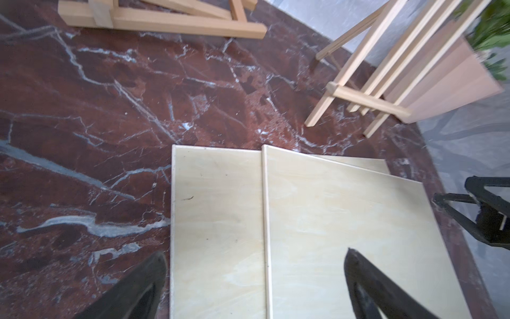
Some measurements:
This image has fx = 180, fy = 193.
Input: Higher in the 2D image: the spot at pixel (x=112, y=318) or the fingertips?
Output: the fingertips
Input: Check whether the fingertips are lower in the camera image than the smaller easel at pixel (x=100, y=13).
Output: yes
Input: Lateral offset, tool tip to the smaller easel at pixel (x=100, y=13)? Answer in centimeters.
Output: left by 16.5
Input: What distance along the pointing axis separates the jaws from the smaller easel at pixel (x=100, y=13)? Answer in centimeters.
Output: 17.4
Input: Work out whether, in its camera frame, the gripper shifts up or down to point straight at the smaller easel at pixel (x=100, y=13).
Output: up
